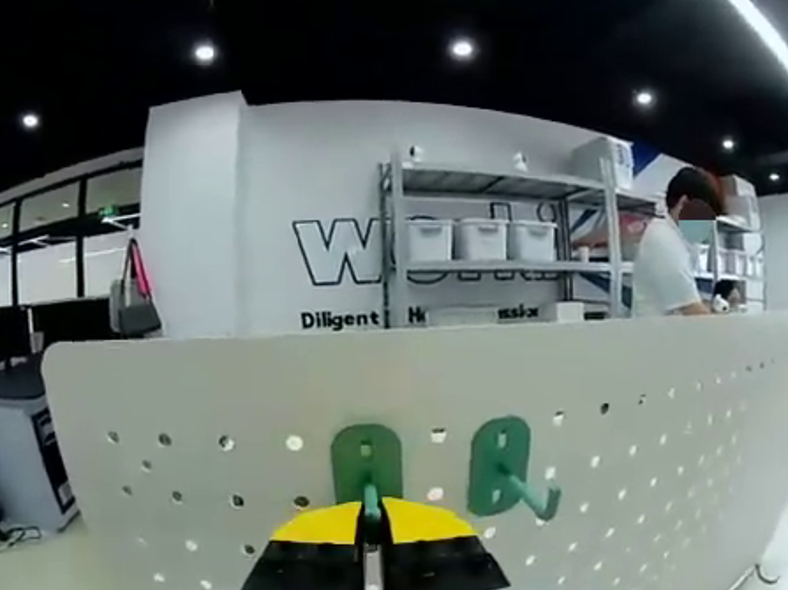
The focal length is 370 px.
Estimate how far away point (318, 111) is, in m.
2.417
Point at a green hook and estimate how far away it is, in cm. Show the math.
Location: (367, 464)
Opposite edges: (334, 473), (401, 469)
Size in pixels = √((401 − 334)² + (473 − 469)²) = 67 px
Real size ≈ 2.4 cm
Distance from the camera = focal length × real size ÷ size in pixels = 370 × 2.4 ÷ 67 = 13.3 cm
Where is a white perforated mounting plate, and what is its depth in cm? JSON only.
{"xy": [639, 425], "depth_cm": 13.8}
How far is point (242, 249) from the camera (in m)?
2.438
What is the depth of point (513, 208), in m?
2.587
